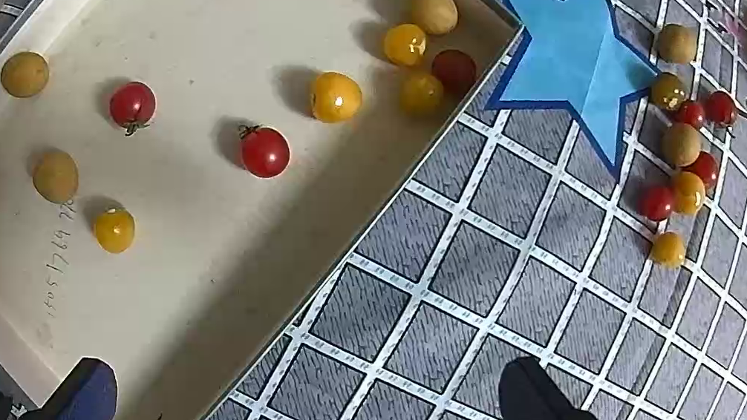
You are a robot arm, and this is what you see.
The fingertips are 8.1 cm off the table.
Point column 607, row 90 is 0.0 cm above the table.
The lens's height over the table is 21.1 cm.
